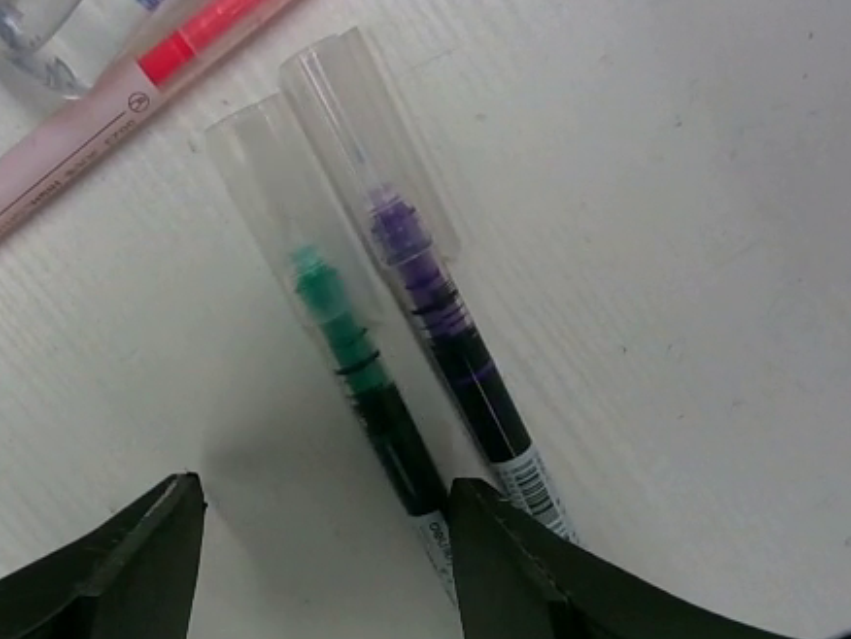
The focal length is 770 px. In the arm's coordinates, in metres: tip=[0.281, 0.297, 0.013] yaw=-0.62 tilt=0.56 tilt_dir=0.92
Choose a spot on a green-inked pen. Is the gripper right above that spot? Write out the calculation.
Green-inked pen: pixel (261, 154)
Where the gripper would land: (321, 475)
Gap right in the image ≈ -0.010 m
Gap up in the image ≈ 0.063 m
Image right, in the arm's axes = (cos(yaw), sin(yaw)) = (cos(-0.62), sin(-0.62)) = (0.814, -0.581)
Image up, in the arm's axes = (-sin(yaw), cos(yaw)) = (0.581, 0.814)
Move = gap right × image right + gap up × image up = -0.010 × (0.814, -0.581) + 0.063 × (0.581, 0.814) = (0.028, 0.057) m
Target = tip + move = (0.281, 0.297) + (0.028, 0.057) = (0.309, 0.354) m
Length of the move = √(0.028² + 0.057²) = 0.064 m
Lined up (within 0.02 m)? 0.064 ≥ 0.02, so no
